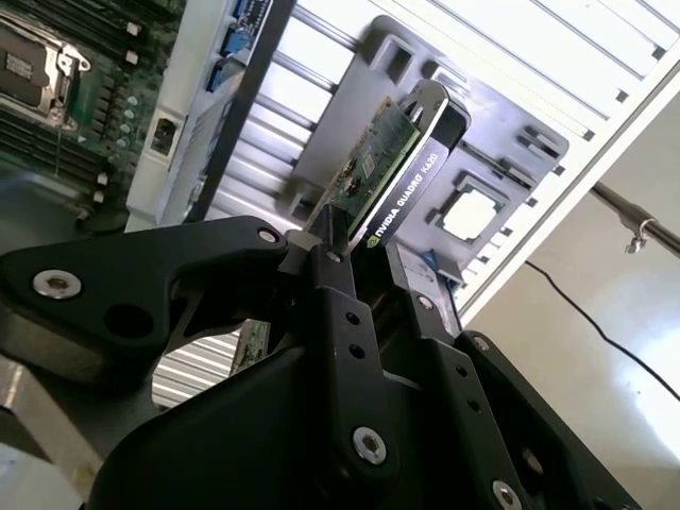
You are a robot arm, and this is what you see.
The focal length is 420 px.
pixel (x=77, y=291) distance to camera - 6.5 cm
pixel (x=488, y=70) depth estimate - 36.5 cm
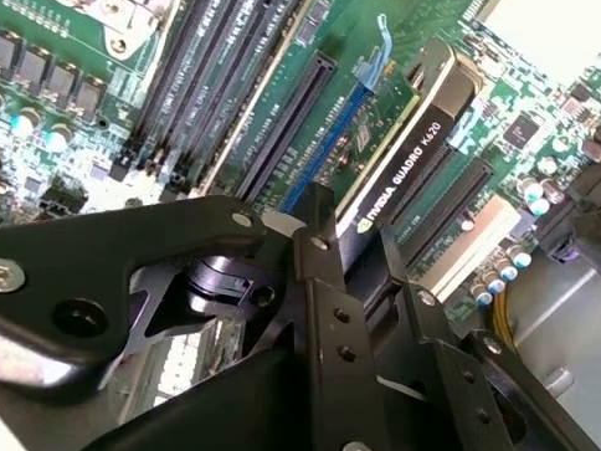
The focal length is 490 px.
pixel (x=476, y=278) distance to camera - 23.9 cm
pixel (x=579, y=142) depth estimate - 20.5 cm
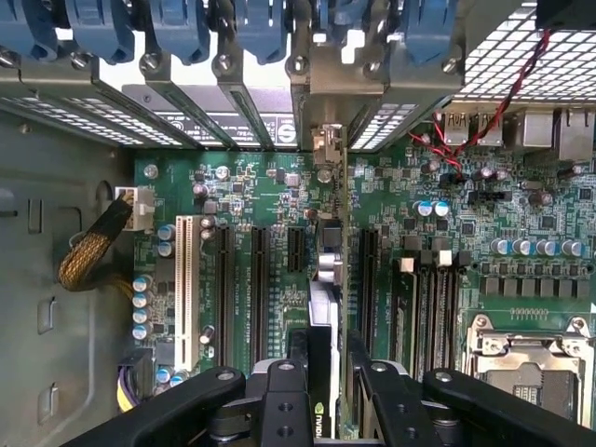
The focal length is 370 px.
pixel (x=253, y=416) distance to camera - 9.8 cm
pixel (x=227, y=209) depth estimate - 20.9 cm
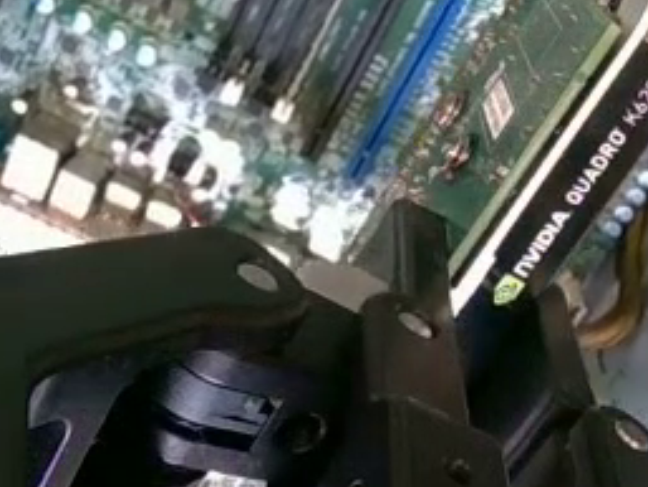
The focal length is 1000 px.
pixel (x=354, y=193) distance to camera - 43.0 cm
pixel (x=472, y=485) depth estimate - 8.8 cm
